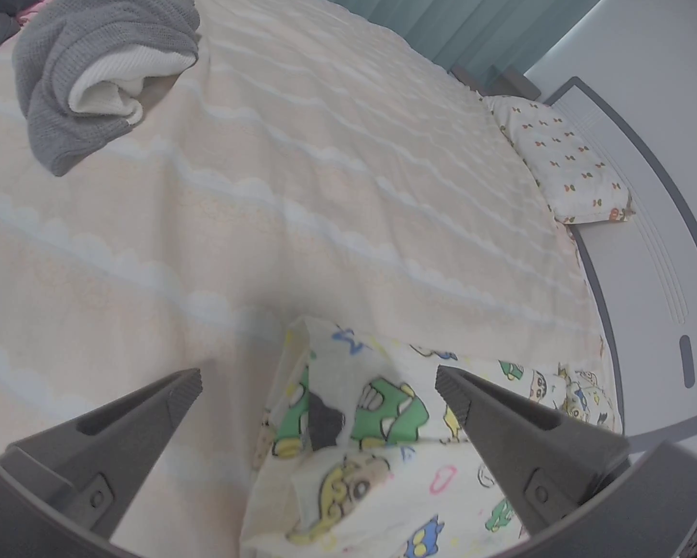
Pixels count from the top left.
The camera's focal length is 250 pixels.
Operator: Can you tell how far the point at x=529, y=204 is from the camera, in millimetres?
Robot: 512 millimetres
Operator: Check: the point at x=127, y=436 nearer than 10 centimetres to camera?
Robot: yes
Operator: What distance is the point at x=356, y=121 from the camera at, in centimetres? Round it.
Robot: 25 centimetres
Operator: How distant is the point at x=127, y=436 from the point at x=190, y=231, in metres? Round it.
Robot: 0.11 metres
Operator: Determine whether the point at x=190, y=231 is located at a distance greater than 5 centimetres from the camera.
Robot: yes
